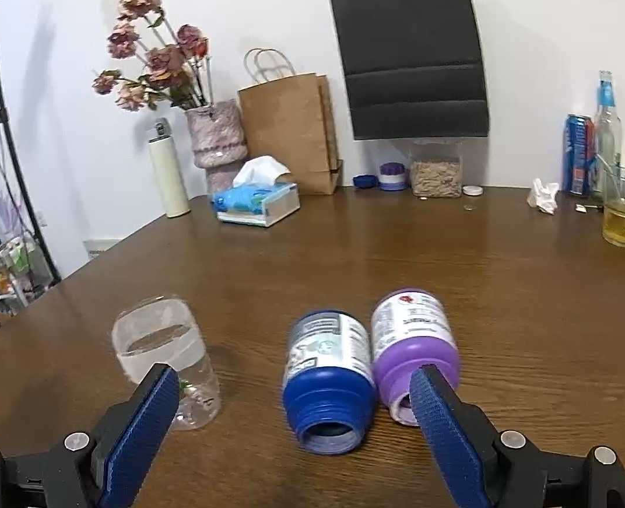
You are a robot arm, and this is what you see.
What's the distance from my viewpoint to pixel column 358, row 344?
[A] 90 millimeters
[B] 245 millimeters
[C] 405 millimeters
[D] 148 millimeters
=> [B] 245 millimeters
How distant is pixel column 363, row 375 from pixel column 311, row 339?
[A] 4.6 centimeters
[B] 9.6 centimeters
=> [A] 4.6 centimeters
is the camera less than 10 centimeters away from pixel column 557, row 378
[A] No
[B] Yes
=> [A] No
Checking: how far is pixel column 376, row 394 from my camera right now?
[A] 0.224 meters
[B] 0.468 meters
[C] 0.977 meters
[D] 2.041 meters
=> [A] 0.224 meters
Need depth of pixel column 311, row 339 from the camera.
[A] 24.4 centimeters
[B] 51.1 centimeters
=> [A] 24.4 centimeters
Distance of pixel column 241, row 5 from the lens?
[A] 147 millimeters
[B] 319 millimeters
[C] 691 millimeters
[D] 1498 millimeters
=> [C] 691 millimeters
